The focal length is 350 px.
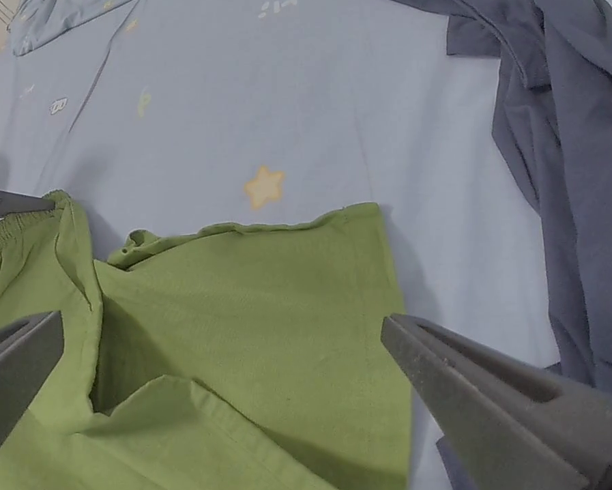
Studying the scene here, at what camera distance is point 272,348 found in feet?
0.720

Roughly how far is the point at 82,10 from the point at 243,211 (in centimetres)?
72.1

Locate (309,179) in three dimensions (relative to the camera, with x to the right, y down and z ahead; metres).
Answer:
(0.003, -0.048, 0.265)

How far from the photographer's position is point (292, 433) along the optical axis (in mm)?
206

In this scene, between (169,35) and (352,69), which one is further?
(169,35)

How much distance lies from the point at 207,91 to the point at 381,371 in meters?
0.303

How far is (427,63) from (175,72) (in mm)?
288

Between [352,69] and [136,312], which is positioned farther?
[352,69]

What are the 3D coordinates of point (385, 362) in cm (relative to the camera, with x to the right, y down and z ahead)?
(4.3, 6.2, 19.2)

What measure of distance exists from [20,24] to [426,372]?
125.2 cm

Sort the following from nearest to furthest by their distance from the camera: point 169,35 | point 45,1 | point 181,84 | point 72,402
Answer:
point 72,402, point 181,84, point 169,35, point 45,1

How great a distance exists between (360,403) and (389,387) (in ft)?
0.065

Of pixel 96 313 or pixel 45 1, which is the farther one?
pixel 45 1

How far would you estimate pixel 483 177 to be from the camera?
0.224 metres

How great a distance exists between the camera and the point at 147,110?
0.362 m

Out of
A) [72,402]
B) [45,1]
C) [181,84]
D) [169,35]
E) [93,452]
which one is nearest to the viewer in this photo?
[72,402]

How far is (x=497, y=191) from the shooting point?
219 mm

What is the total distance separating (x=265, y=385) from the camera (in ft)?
0.720

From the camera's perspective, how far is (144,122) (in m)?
0.355

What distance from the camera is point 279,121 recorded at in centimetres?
29.2

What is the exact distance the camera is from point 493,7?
0.736ft

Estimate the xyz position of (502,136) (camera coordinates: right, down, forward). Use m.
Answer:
(0.135, -0.065, 0.224)

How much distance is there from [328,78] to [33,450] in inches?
16.58
